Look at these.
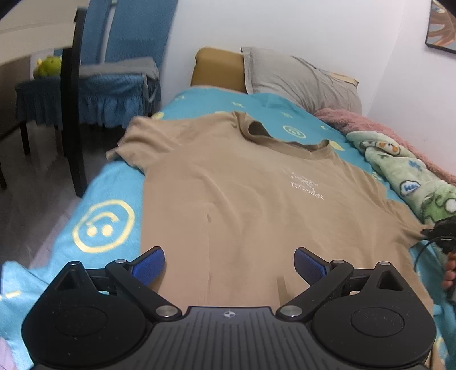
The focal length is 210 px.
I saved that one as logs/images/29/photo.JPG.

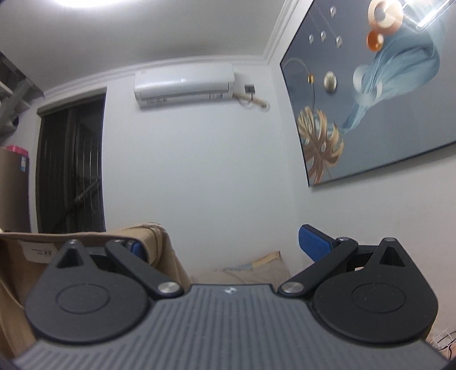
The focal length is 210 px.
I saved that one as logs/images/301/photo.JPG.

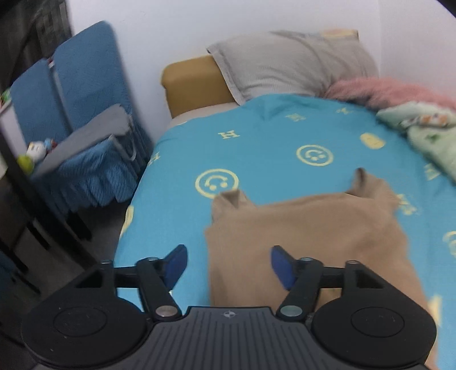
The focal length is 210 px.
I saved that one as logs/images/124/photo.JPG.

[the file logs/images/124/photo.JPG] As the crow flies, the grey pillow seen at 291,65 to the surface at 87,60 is 0.887m.
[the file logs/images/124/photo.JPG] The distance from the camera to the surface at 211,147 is 0.474m.
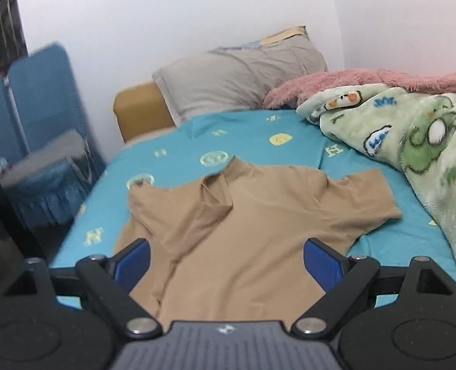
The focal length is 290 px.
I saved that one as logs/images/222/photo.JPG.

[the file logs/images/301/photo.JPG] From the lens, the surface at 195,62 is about 1.767m away.
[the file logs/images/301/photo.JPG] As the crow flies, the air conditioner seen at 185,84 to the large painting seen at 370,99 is 1.322m.
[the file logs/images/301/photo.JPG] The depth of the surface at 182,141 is 1.655m.
